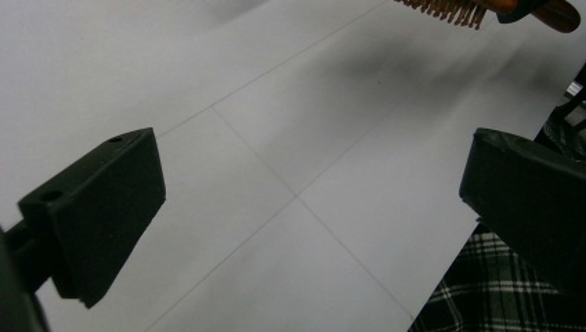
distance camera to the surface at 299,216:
19.9 cm
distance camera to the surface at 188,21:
25.5 cm
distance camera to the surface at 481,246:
23.9 cm
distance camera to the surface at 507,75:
30.9 cm
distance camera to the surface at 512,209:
7.3 cm
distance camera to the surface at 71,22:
23.1 cm
